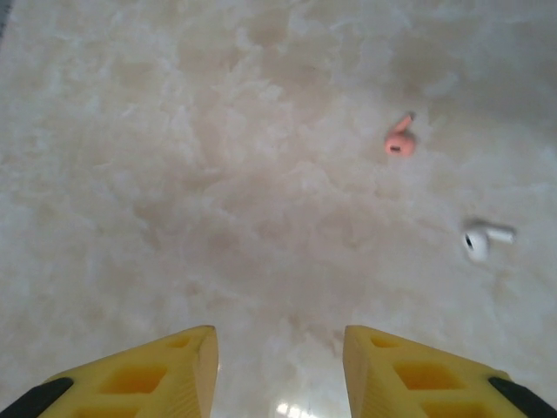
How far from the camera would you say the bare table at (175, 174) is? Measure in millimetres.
320 mm
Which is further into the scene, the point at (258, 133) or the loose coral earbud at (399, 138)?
the point at (258, 133)
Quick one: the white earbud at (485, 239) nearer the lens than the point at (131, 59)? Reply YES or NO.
YES
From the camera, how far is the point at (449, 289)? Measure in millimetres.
239 mm
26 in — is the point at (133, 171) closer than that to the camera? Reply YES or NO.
YES
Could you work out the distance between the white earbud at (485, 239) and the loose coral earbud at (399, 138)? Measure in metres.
0.089 m
